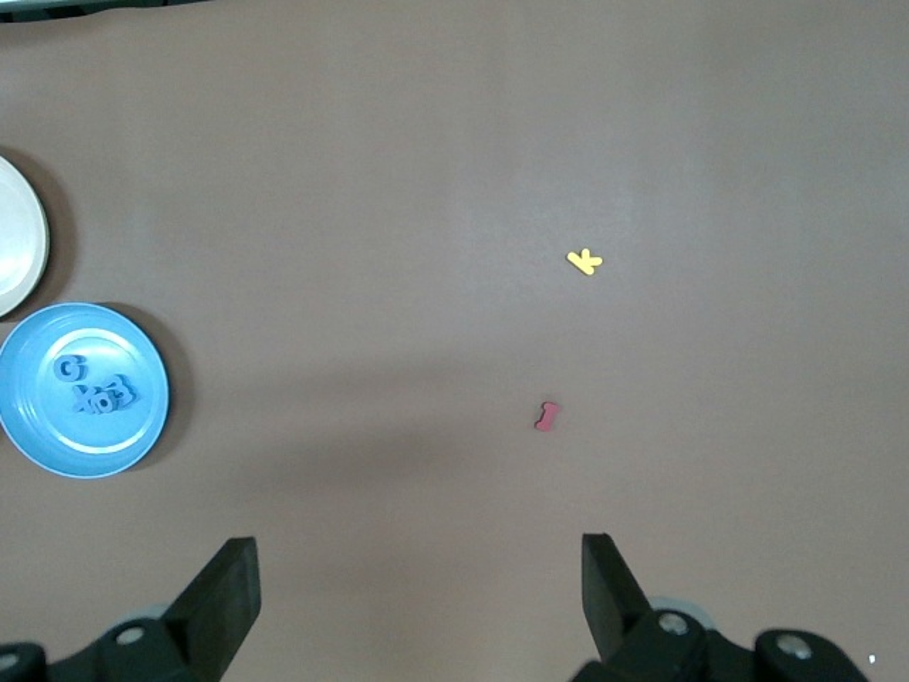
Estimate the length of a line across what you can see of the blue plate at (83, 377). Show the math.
Real span ~ 19.6 cm
Edge pixels: (84, 304), (84, 478)
Span in pixels = 478 - 304 = 174 px
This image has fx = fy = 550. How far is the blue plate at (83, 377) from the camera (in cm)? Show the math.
Distance = focal length * real span / span in pixels = 550 * 19.6 / 174 = 62.0 cm
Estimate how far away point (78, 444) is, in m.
0.627
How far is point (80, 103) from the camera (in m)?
0.603
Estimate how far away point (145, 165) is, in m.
0.606
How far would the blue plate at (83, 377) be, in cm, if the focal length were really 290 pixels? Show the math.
Distance = focal length * real span / span in pixels = 290 * 19.6 / 174 = 32.7 cm
